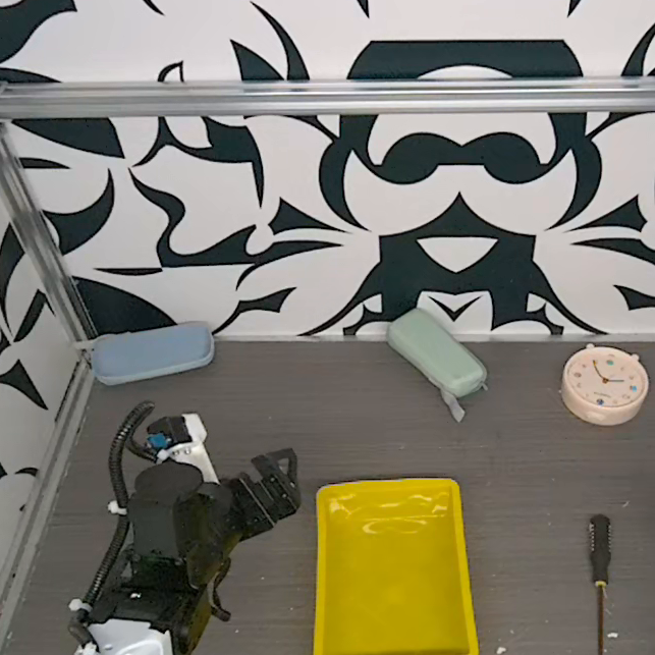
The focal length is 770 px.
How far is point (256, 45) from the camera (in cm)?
91.9
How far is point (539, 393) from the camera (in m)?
1.168
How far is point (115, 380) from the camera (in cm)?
119.0
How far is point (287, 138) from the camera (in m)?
1.011
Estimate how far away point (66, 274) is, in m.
1.166
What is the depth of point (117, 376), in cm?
120.0
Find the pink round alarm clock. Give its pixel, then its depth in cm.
(603, 385), 114.2 cm
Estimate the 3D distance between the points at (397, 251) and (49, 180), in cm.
48.9
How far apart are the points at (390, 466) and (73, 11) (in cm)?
67.4
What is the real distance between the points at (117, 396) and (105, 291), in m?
0.163
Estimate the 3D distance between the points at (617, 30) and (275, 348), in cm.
65.3
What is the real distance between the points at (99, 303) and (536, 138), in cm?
72.2
